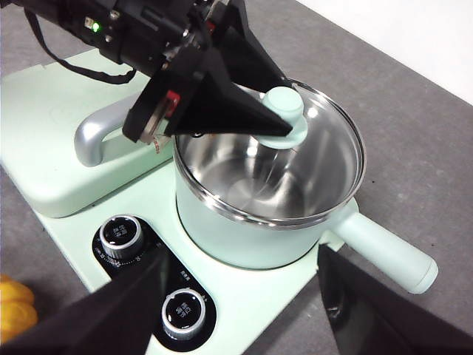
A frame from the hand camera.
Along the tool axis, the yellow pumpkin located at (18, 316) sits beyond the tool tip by 0.104 m.
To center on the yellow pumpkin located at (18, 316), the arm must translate left.
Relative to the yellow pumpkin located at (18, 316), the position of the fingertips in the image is higher.
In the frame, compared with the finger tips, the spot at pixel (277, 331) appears lower.
